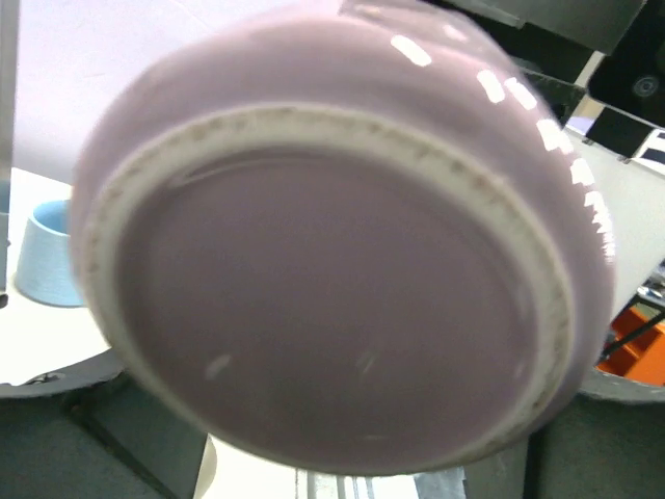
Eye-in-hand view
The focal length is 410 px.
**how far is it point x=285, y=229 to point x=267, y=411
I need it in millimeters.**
34 millimeters

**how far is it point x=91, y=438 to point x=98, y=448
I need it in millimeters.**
3 millimeters

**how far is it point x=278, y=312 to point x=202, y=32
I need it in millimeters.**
694 millimeters

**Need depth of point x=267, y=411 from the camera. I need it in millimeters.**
70 millimeters

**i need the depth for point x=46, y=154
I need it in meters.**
0.68 meters

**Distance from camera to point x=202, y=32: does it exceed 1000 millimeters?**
no

